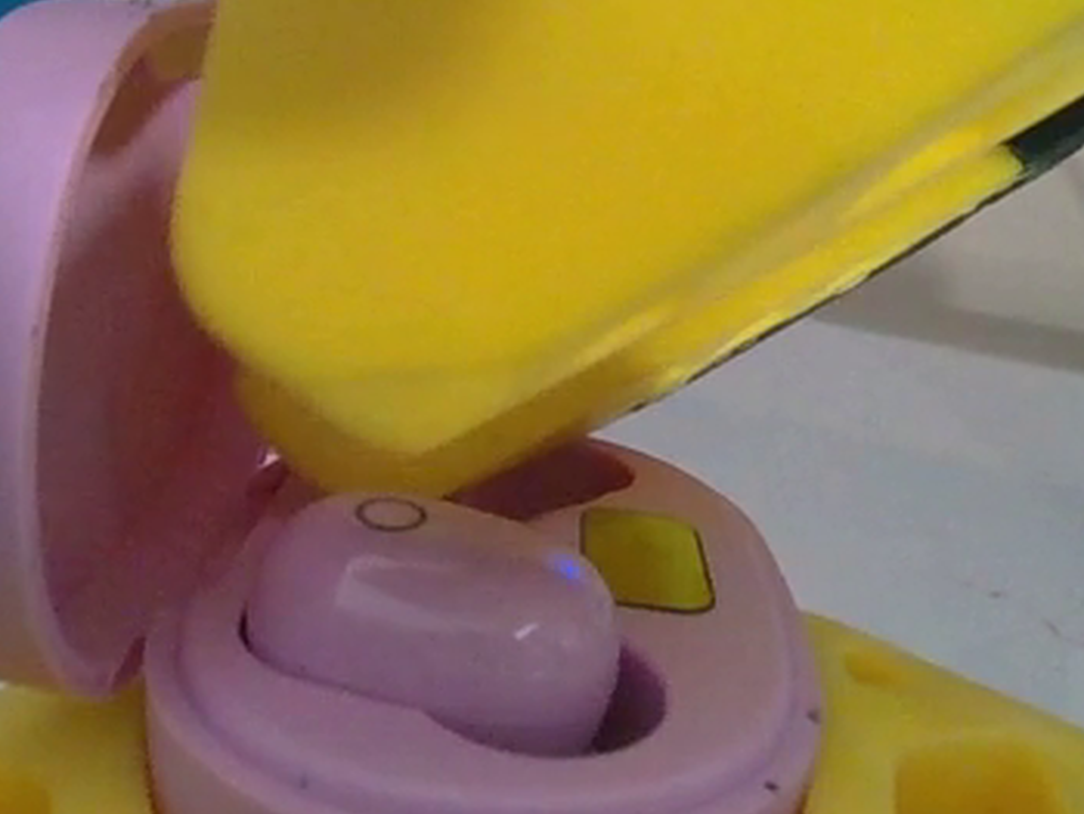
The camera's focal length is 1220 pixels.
Operator: i need the depth for the open case
Give it in mm.
Robot: 56 millimetres.
Operator: Give the true size of the earbud along its longest axis. Give it in mm.
Robot: Around 20 millimetres long.
Operator: So how far away from us is the earbud in this picture? Give it in mm.
Robot: Close to 63 millimetres.
